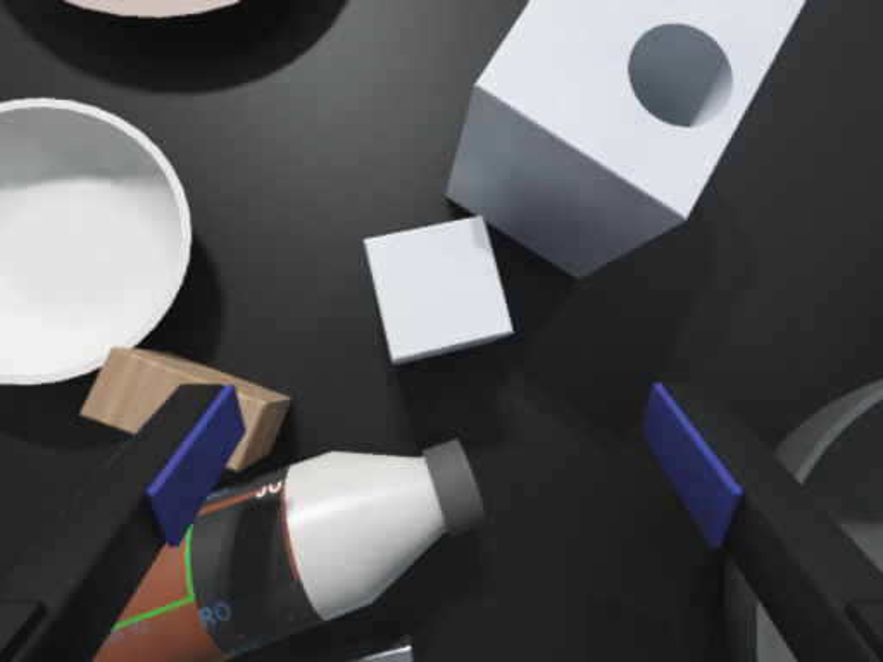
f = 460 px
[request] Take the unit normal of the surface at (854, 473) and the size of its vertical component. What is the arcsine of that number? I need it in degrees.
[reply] 52
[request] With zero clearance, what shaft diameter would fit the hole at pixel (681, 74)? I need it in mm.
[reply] 31
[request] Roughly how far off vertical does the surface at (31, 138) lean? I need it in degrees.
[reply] 38
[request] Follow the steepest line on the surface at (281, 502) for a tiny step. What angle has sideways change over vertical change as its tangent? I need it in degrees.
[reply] 45
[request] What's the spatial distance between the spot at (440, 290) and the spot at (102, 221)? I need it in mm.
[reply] 137
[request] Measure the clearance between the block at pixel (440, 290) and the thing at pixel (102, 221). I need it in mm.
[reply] 61
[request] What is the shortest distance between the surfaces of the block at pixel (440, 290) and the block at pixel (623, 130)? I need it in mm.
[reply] 15
